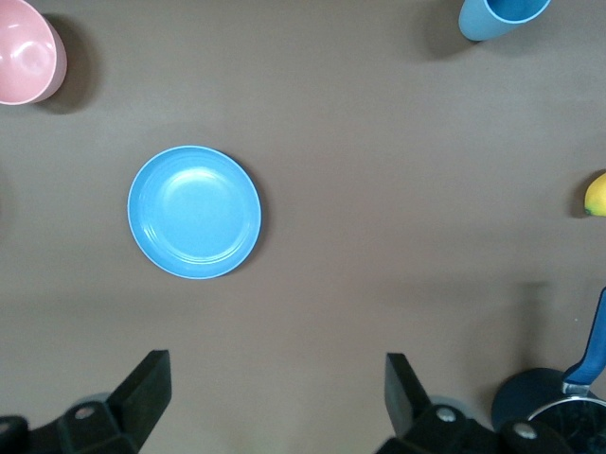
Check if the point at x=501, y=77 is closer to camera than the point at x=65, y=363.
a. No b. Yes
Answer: b
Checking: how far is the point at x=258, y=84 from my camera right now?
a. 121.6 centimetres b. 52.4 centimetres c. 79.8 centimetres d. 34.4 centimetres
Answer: b
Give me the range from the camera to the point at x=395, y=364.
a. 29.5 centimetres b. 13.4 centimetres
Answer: b
